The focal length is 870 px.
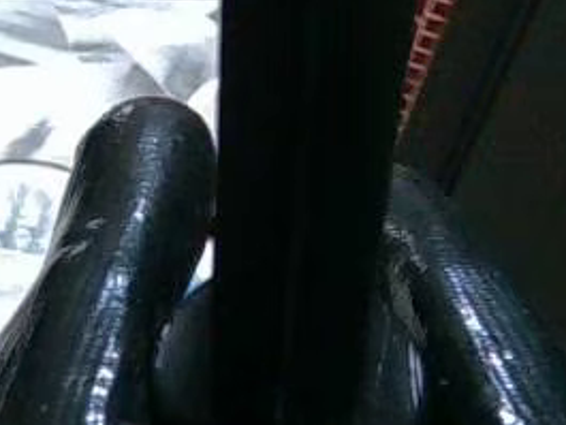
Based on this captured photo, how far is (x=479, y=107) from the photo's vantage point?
1.051m

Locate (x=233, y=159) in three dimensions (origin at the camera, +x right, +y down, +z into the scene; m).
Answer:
(-0.003, -0.004, 0.059)

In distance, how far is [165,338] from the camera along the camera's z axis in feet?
0.216

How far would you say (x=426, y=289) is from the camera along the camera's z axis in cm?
7.0

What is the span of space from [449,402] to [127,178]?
0.035 m

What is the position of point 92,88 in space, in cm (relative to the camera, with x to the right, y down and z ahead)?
(-38.7, -25.0, 172.9)

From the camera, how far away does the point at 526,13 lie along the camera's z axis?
981 millimetres

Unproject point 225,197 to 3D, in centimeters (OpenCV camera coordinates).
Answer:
(-0.4, -0.1, 5.9)

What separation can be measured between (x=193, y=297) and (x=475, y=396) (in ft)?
0.073

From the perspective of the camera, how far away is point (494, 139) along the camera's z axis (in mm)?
1067

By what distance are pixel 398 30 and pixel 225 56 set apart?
1.2 cm

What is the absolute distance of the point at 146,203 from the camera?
7.6 cm

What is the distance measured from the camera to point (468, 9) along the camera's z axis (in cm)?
96.2

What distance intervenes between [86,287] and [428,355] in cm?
2.6

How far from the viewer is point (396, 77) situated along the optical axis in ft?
0.202

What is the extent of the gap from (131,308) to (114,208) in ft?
0.045

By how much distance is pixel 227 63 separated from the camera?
61 millimetres
